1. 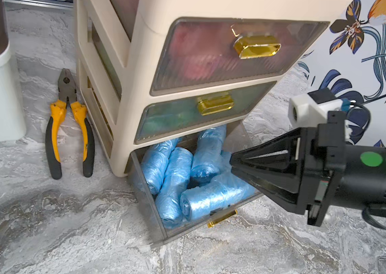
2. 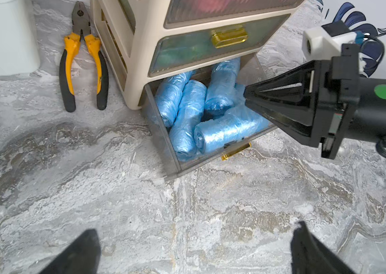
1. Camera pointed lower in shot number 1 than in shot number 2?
No.
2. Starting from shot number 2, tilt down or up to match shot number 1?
Up.
